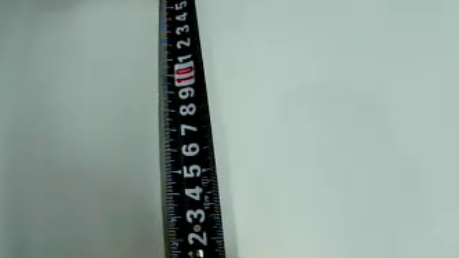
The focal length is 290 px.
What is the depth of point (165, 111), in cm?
14.0
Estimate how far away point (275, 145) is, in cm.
14.7
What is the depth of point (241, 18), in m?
0.173
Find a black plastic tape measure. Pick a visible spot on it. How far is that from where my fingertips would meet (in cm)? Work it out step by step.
Where the fingertips would meet: at (211, 252), depth ~ 12.5 cm
Black plastic tape measure: at (194, 225), depth ~ 11.4 cm
Ahead = object depth - fingertip depth = 11.4 - 12.5 = -1.1 cm
Right of the fingertips ~ -0.7 cm
Down from the fingertips ~ -1.8 cm
Distance = sqrt(ahead**2 + right**2 + down**2) = sqrt((-1.1)**2 + (-0.7)**2 + (-1.8)**2) = 2.2 cm
